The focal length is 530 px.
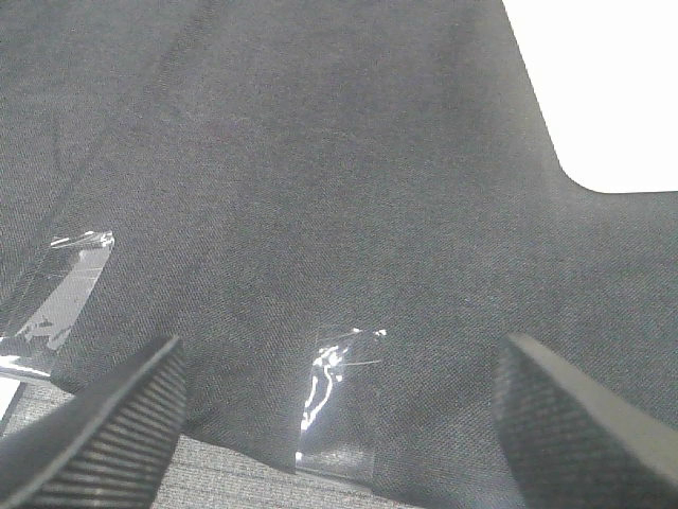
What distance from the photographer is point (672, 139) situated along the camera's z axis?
431 mm

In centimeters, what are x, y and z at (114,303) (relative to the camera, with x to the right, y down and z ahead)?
(-15.2, 4.6, 36.2)

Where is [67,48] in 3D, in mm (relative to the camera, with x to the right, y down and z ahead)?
(-265, -183, 521)

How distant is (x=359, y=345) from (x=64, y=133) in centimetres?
31.4

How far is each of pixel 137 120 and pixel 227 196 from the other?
12.2 cm

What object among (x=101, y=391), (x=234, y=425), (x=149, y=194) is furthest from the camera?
(x=149, y=194)

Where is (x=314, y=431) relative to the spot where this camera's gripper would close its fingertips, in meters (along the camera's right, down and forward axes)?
(-0.015, 0.084, 0.195)

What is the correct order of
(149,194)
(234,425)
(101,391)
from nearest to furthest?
1. (101,391)
2. (234,425)
3. (149,194)

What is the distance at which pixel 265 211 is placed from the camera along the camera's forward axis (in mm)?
405

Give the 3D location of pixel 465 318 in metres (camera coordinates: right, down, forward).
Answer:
(0.084, 0.055, 0.351)

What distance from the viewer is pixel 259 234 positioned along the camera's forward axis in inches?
15.48

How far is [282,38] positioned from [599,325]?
0.381 meters

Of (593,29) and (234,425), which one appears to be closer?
(234,425)

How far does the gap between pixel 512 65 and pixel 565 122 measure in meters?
0.082

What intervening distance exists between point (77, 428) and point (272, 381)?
0.855 ft

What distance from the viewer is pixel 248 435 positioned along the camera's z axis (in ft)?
1.032

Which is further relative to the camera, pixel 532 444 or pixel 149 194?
pixel 149 194

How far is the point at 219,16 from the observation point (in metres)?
0.546

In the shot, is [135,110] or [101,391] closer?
[101,391]

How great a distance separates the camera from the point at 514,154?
1.411ft

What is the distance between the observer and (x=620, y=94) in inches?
18.14

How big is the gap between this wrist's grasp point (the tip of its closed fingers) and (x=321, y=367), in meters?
0.222

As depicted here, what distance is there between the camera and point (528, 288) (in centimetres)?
36.2

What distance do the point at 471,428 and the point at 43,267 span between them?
1.012ft

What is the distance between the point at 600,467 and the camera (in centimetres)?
8.0

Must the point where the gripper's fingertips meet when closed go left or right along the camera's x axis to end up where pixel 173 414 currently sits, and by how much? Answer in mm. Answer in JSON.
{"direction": "left", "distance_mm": 35}

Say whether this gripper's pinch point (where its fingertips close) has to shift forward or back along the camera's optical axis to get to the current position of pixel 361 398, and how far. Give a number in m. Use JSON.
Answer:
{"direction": "forward", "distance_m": 0.204}
